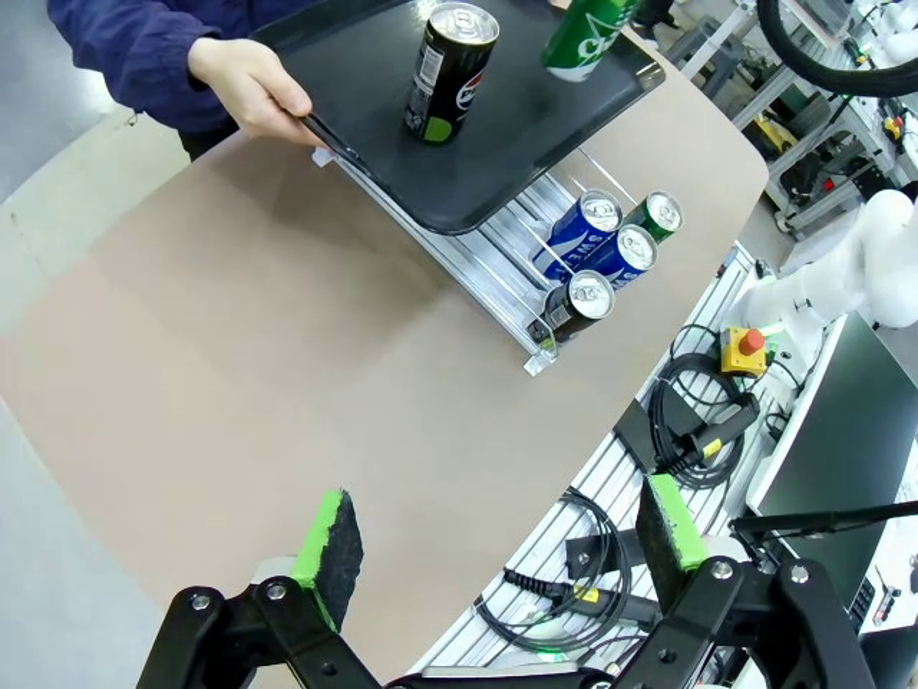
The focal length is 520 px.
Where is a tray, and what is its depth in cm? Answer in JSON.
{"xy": [349, 50], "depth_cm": 46.8}
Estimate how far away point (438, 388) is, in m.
0.56
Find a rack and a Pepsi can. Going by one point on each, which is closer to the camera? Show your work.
Rack: at (489, 259), depth: about 61.7 cm
Pepsi can: at (591, 221), depth: about 50.8 cm
Depths: 50.8 < 61.7
Answer: Pepsi can
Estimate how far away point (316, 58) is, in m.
0.46
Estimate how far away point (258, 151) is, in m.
0.58
